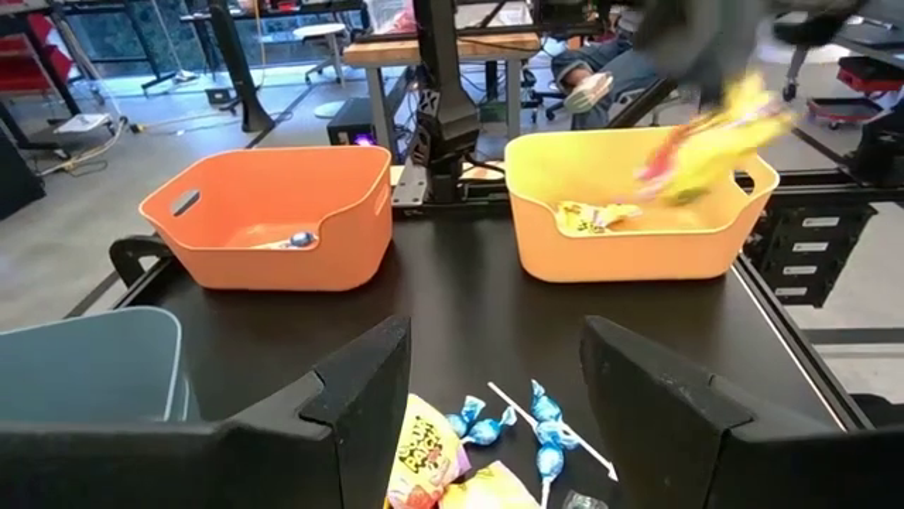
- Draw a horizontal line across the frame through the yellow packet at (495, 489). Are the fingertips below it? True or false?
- false
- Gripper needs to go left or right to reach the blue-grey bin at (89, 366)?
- left
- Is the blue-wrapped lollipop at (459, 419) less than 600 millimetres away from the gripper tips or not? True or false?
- true
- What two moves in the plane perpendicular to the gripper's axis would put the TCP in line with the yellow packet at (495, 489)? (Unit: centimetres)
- 1.7 centimetres right, 20.6 centimetres down
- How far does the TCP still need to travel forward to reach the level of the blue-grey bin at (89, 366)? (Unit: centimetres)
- 22.4 centimetres
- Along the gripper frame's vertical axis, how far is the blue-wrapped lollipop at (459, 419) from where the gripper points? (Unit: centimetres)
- 20.2 centimetres down
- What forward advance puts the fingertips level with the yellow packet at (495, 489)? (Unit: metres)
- 0.150 metres
